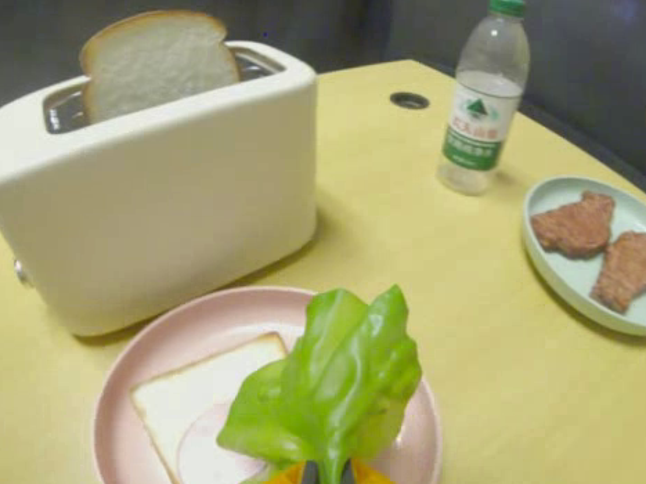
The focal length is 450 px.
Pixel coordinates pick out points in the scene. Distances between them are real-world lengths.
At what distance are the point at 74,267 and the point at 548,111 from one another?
70.3cm

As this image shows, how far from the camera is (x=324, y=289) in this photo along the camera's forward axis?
350 mm

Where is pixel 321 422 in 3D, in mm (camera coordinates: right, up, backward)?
(-1, -65, -132)

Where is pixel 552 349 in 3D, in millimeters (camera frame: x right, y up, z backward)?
(181, -93, -314)

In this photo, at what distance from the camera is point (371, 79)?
0.675 m

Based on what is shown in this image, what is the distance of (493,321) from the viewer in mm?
333

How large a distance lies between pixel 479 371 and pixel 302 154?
214mm

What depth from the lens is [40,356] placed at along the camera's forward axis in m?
0.287

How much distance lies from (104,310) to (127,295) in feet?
0.070

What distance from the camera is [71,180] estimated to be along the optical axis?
0.207 meters

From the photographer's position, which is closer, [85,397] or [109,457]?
[109,457]

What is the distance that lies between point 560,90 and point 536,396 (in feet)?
1.849

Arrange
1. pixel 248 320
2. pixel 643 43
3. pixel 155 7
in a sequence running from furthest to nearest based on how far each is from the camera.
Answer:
pixel 155 7 → pixel 643 43 → pixel 248 320

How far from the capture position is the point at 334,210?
421mm

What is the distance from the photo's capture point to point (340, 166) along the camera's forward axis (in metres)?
0.478

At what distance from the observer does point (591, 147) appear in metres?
0.607

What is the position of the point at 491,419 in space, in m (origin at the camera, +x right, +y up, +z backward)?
(0.115, -0.136, -0.270)

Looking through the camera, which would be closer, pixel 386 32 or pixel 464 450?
pixel 464 450

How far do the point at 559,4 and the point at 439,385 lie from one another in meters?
0.643

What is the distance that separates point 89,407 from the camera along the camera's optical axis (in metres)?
0.260

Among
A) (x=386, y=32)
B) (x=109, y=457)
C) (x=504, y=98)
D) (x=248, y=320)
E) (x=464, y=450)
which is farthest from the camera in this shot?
(x=386, y=32)

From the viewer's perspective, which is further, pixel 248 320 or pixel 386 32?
pixel 386 32

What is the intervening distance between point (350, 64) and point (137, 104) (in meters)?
0.749
